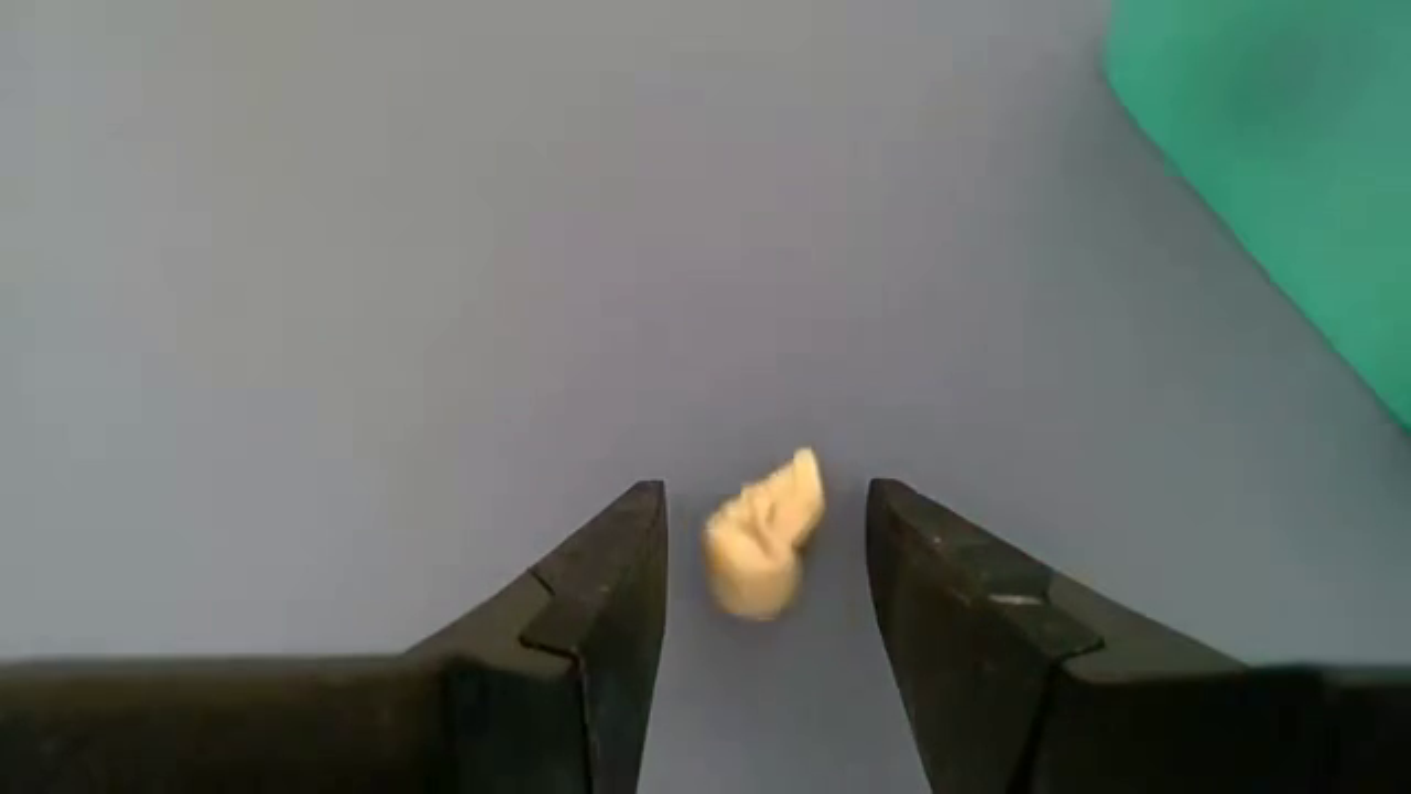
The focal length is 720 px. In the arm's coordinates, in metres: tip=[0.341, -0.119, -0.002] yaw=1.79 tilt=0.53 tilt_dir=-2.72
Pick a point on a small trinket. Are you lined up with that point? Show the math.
Small trinket: at (763, 548)
Spot straight below the gripper: (769, 515)
Offset right in the image ≈ -0.001 m
Offset up in the image ≈ -0.005 m
Image right, in the arm's axes = (cos(yaw), sin(yaw)) = (cos(1.79), sin(1.79)) = (-0.217, 0.976)
Image up, in the arm's axes = (-sin(yaw), cos(yaw)) = (-0.976, -0.217)
Move = offset right × image right + offset up × image up = -0.001 × (-0.217, 0.976) + (-0.005) × (-0.976, -0.217) = (0.005, 0.000) m
New position = tip + move = (0.341, -0.119) + (0.005, 0.000) = (0.346, -0.119) m
Length of the move = √(0.005² + 0.000²) = 0.005 m
Lined up (within 0.02 m)? 0.005 < 0.02, so yes
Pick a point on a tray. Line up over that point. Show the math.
Tray: at (1293, 153)
Spot straight below the gripper: (769, 515)
Offset right in the image ≈ 0.074 m
Offset up in the image ≈ 0.050 m
Image right, in the arm's axes = (cos(yaw), sin(yaw)) = (cos(1.79), sin(1.79)) = (-0.217, 0.976)
Image up, in the arm's axes = (-sin(yaw), cos(yaw)) = (-0.976, -0.217)
Move = offset right × image right + offset up × image up = 0.074 × (-0.217, 0.976) + 0.050 × (-0.976, -0.217) = (-0.065, 0.061) m
New position = tip + move = (0.341, -0.119) + (-0.065, 0.061) = (0.276, -0.058) m
Length of the move = √((-0.065)² + 0.061²) = 0.089 m
Lined up before the move (within 0.02 m)? 0.089 ≥ 0.02, so no
